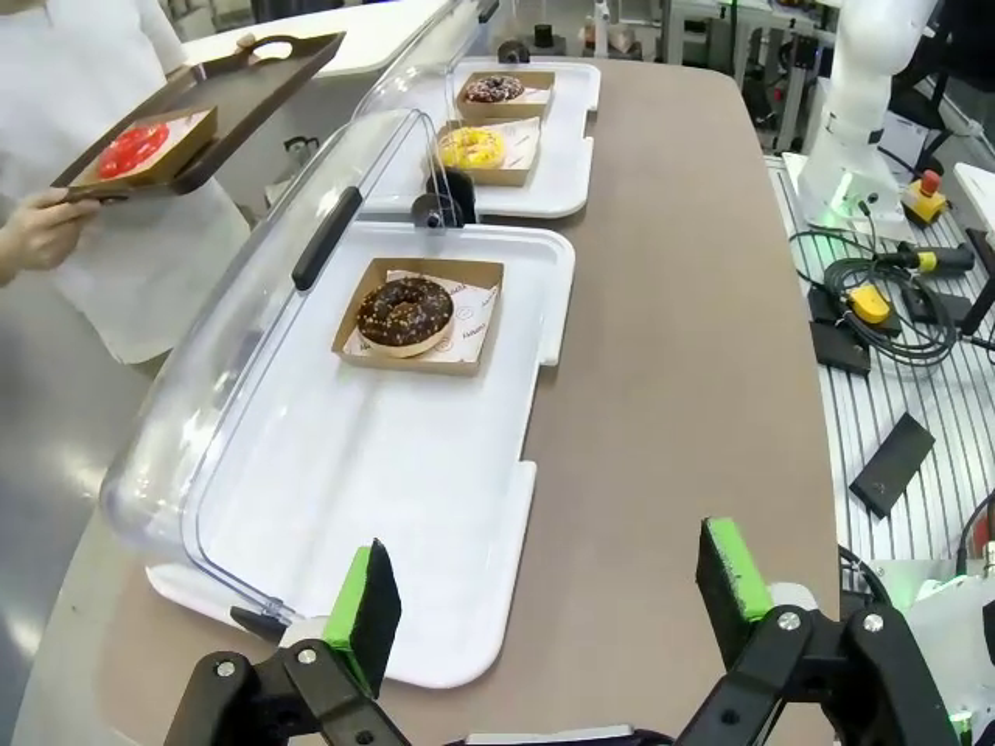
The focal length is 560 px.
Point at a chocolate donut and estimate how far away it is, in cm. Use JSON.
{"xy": [406, 310], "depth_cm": 55.1}
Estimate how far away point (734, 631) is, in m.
0.09
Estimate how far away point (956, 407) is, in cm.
64.9
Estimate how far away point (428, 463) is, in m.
0.46
